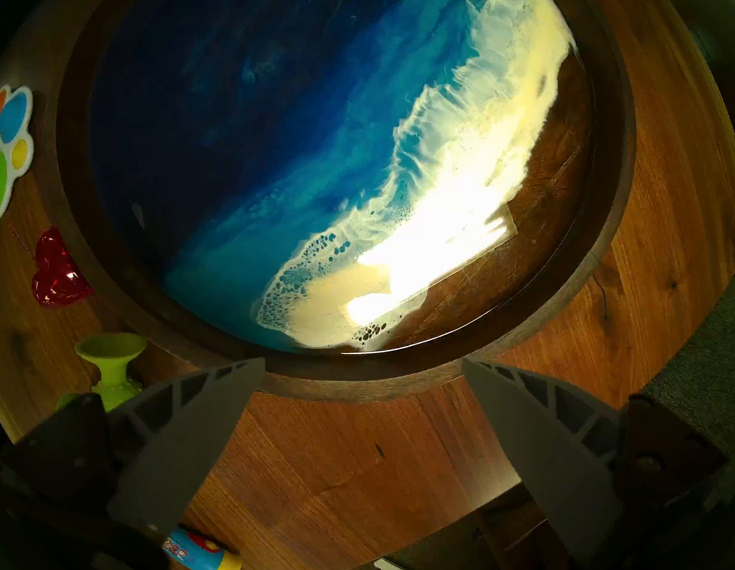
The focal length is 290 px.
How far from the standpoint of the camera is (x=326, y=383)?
0.593 ft

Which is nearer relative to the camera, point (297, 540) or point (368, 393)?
point (368, 393)

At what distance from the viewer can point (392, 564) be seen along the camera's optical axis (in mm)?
1221

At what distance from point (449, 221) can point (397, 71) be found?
0.365 feet

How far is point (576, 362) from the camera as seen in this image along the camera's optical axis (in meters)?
0.260

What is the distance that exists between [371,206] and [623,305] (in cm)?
27.1

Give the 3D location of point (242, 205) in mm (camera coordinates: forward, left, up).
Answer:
(191, 84, 54)

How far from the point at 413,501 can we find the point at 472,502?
65mm

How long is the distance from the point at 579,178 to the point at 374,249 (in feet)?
0.587

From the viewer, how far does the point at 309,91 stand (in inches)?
7.23

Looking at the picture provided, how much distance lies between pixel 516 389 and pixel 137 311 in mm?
196

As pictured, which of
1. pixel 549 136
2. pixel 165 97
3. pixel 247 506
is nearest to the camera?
pixel 165 97

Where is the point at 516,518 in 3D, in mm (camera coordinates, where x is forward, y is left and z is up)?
(843, -506, -791)

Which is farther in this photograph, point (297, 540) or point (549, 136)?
point (297, 540)

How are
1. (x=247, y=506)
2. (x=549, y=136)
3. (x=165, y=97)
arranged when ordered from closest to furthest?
(x=165, y=97) < (x=549, y=136) < (x=247, y=506)

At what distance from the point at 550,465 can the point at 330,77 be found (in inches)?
9.13

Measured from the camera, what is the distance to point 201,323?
0.194m

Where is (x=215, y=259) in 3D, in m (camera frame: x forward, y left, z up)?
(0.194, 0.105, 0.018)

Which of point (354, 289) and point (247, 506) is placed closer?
point (354, 289)

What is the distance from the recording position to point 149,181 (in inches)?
7.07

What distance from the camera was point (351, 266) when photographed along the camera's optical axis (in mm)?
206

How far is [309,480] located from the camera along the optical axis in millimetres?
244

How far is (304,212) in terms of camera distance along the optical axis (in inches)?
7.73
